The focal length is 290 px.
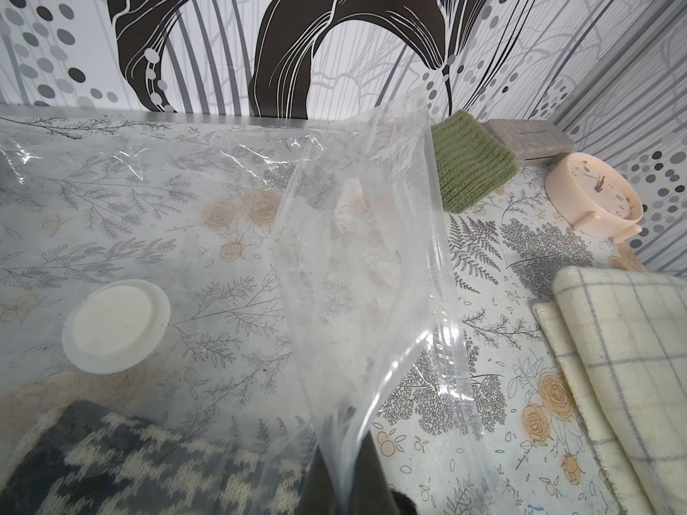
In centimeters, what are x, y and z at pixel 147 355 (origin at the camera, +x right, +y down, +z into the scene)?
(-13.6, 6.3, 19.9)

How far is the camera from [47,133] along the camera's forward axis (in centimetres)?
25.9

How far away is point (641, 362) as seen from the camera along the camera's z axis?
26.0 cm

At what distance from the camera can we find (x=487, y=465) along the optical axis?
0.744 ft

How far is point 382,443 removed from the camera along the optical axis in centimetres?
21.4

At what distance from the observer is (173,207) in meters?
0.26

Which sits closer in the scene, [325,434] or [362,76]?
[325,434]

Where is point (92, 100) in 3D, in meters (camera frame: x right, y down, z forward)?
(-0.262, -0.154, 0.301)

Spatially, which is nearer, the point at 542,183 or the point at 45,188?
the point at 45,188

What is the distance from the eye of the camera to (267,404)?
20.5cm

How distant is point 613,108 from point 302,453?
65.5 centimetres

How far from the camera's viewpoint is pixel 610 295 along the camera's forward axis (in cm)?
28.1

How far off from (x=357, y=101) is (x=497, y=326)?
31.3 centimetres

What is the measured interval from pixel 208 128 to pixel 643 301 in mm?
476

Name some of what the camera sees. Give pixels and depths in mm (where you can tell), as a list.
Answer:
- vacuum bag (352, 223)
- round white valve (116, 332): 201 mm

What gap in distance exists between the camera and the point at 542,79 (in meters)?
0.46

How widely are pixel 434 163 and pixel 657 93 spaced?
0.40 m

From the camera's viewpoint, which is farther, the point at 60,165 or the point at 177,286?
the point at 60,165
